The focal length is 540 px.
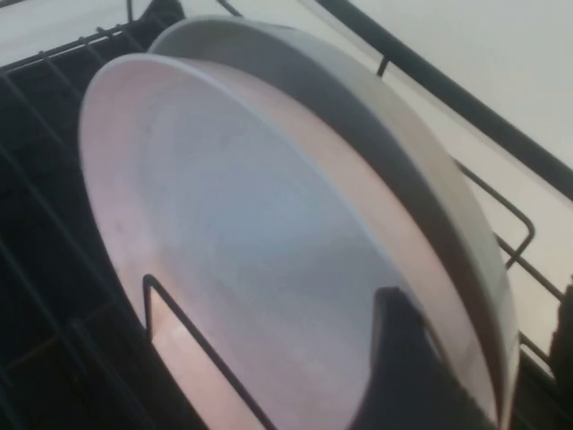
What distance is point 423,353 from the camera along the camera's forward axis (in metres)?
0.081

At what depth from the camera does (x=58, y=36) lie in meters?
0.415

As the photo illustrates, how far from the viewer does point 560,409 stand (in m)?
0.285

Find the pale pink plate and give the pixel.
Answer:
(243,232)

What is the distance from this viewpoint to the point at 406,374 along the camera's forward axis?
7.4 cm

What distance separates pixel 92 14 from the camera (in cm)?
42.2

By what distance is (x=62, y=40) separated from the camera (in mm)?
419

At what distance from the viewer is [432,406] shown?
0.211 feet

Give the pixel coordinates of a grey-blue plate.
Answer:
(394, 116)

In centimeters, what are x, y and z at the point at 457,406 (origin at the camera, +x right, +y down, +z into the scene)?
(2.1, 2.2, 6.4)

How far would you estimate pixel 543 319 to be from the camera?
0.301 meters

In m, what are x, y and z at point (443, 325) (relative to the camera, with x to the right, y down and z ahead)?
(0.031, 0.020, 0.102)
